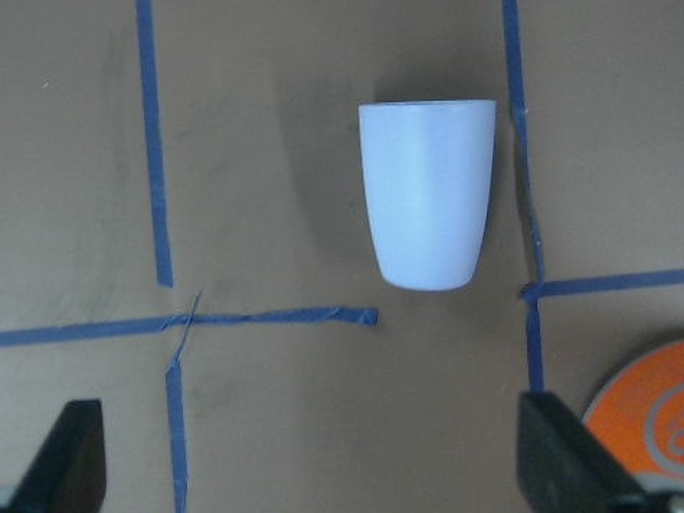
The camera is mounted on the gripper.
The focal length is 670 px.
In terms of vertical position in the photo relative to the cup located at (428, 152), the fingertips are further down.
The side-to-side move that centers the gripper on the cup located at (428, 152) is 8.0 centimetres to the right.
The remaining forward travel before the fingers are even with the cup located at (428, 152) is 21.2 centimetres.
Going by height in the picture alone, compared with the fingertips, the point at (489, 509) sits lower.
